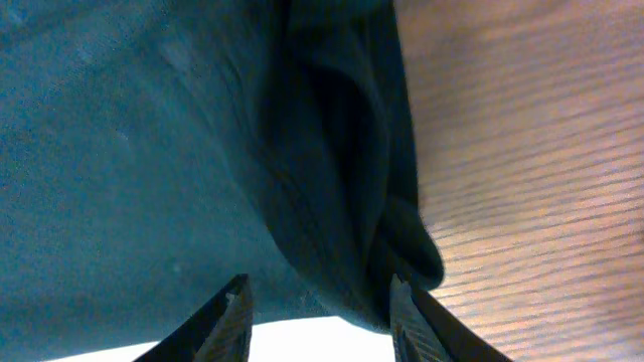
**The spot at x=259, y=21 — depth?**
10.9 centimeters.

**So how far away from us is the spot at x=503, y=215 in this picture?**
12.3 centimeters.

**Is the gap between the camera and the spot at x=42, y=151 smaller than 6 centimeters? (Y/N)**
N.

